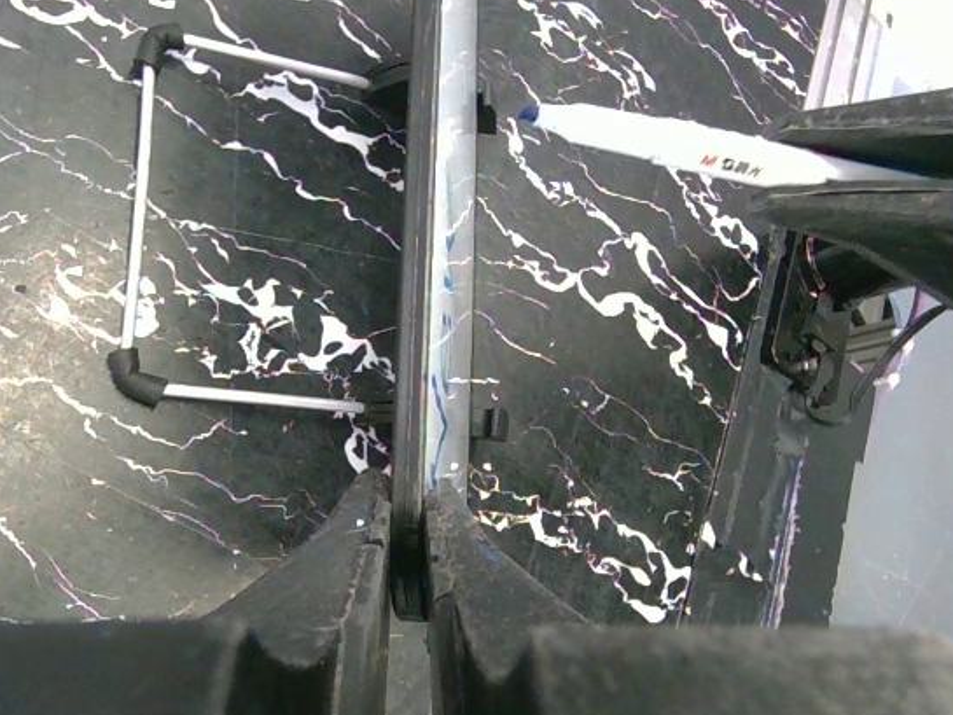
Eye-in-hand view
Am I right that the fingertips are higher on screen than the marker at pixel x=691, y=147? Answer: No.
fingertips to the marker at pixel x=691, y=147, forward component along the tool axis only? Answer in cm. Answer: Depth-wise, along the approach, the marker at pixel x=691, y=147 lies in front of the fingers by 6.3 centimetres.
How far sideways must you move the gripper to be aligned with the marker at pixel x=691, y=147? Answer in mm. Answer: The lateral offset of the marker at pixel x=691, y=147 from the gripper fingertips is 61 millimetres to the right.
